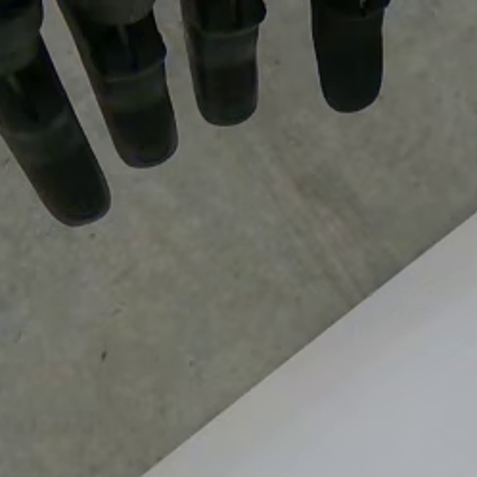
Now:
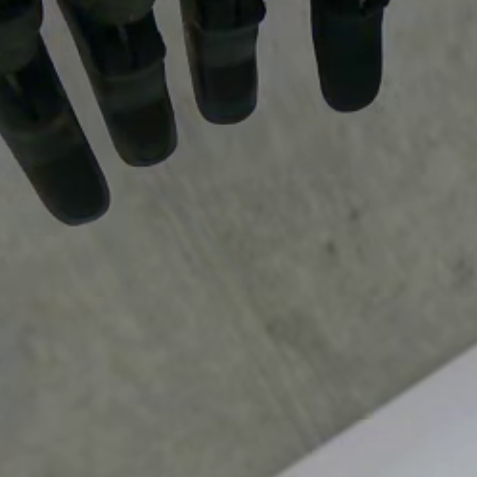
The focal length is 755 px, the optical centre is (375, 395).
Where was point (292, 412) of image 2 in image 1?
[329, 270]
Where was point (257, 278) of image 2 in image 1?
[282, 135]
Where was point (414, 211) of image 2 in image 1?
[434, 52]
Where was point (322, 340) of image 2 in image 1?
[353, 194]
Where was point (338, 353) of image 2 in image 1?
[369, 206]
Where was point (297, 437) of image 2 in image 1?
[337, 294]
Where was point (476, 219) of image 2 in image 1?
out of view
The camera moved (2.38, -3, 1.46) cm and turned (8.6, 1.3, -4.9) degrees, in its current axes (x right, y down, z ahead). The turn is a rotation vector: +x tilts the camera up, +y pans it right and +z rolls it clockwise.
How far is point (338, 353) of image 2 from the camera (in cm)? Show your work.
In image 1: (369, 206)
Lens distortion: small
Corrected for the turn = (369, 206) rotated by (-8.6, -1.3, 4.9) degrees = (363, 322)
Shift in y = 322 - 353 = -31 px
Pixels from centre = 322 - 395 = -73 px
Depth = (focal length * move down - pixels from centre * move ahead) / shift = (755 * (-3) - (-73) * 1.46) / (-31) = (-2265 - (-106.58)) / (-31) = -2158.42 / (-31) = 69.6 cm
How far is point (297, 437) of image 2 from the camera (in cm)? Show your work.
In image 1: (337, 294)
Lens distortion: small
Corrected for the turn = (337, 294) rotated by (-8.6, -1.3, 4.9) degrees = (324, 404)
Shift in y = 404 - 437 = -33 px
Pixels from centre = 404 - 395 = 9 px
Depth = (focal length * move down - pixels from centre * move ahead) / shift = (755 * (-3) - 9 * 1.46) / (-33) = (-2265 - 13.14) / (-33) = -2278.14 / (-33) = 69.0 cm
